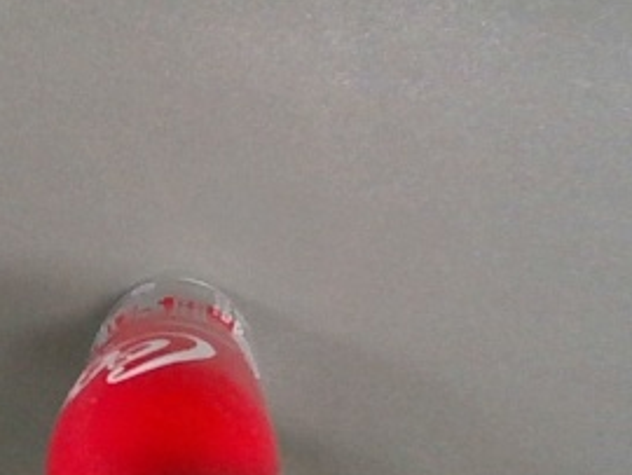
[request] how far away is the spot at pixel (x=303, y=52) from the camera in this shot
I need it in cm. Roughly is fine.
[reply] 28 cm
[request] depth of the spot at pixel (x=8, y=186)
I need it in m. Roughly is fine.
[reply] 0.28 m
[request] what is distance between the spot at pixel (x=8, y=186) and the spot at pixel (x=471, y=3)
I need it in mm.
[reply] 156 mm
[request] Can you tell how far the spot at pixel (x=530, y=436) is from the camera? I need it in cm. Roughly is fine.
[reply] 31 cm
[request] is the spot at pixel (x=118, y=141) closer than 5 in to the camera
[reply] No
